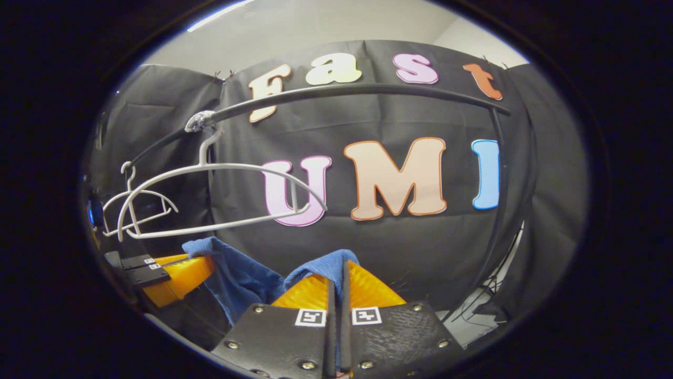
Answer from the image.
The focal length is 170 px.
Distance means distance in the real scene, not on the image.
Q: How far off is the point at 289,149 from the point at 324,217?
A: Taking depth into account, the point at 324,217 and the point at 289,149 are 0.347 m apart.
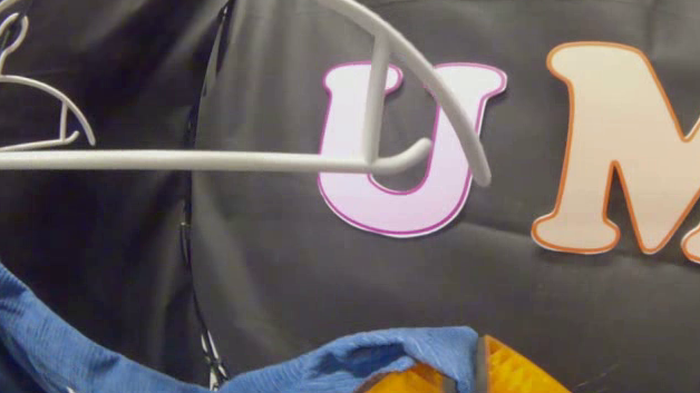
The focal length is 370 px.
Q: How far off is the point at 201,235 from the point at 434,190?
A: Taking depth into account, the point at 434,190 and the point at 201,235 are 0.550 m apart.
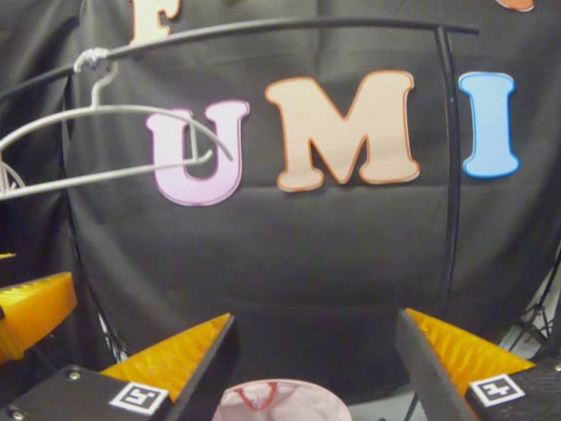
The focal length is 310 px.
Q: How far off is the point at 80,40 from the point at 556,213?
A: Taking depth into account, the point at 556,213 and the point at 80,40 are 1.758 m apart.
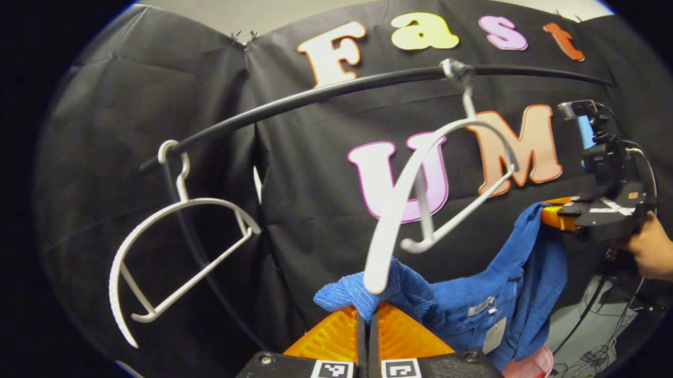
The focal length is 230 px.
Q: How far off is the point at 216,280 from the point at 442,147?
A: Taking depth into account, the point at 442,147 and the point at 216,280 are 0.843 m apart.
